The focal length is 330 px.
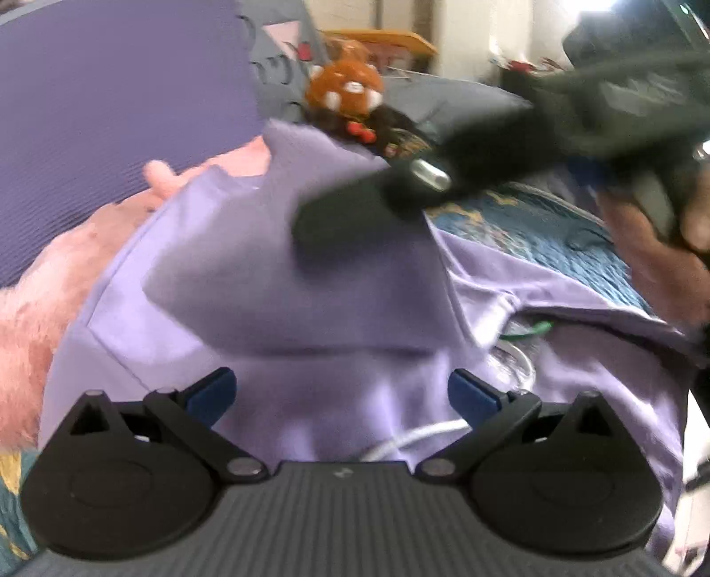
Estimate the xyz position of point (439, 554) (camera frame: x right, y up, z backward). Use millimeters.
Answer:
(15, -41, -36)

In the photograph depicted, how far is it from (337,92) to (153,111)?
318 millimetres

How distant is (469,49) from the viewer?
2.554 feet

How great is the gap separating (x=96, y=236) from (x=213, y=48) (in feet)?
1.234

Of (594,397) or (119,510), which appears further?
(594,397)

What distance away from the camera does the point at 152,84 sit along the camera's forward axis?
0.334 meters

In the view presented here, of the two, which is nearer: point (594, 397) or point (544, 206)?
point (594, 397)

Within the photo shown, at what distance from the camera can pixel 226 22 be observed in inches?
14.88

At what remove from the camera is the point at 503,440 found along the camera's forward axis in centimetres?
6.6

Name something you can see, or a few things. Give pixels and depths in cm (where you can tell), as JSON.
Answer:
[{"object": "purple mat", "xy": [111, 102], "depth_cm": 29.9}, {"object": "pink fluffy garment", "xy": [40, 302]}, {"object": "red panda plush", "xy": [347, 88], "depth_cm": 50.0}, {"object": "lilac sweatshirt", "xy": [319, 320]}]

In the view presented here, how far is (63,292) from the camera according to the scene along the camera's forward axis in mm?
144

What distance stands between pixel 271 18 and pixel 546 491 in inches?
29.25

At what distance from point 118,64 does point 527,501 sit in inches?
21.14

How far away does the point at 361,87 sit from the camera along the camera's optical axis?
502mm

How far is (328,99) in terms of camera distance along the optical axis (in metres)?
0.529

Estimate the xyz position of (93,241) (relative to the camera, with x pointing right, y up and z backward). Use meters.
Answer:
(-0.195, 0.037, -0.201)

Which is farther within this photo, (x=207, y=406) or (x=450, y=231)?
(x=450, y=231)

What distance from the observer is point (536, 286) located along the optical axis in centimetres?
25.1
